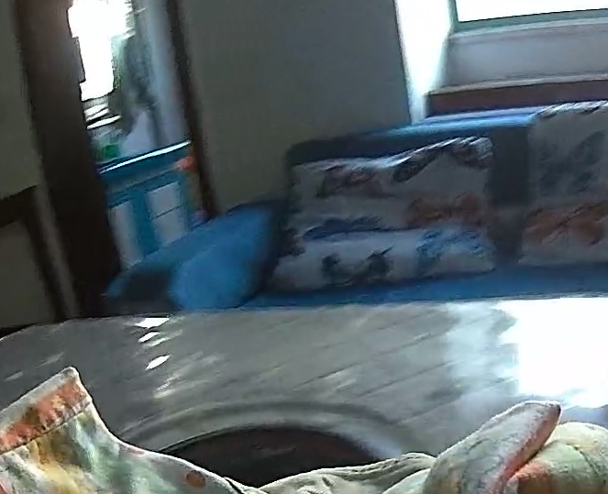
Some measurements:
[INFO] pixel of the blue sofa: (256,254)
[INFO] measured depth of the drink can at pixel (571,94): no drink can visible
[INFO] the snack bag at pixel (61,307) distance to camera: no snack bag in this image
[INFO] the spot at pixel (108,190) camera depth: 10 feet
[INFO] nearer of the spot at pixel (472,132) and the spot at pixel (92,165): the spot at pixel (472,132)
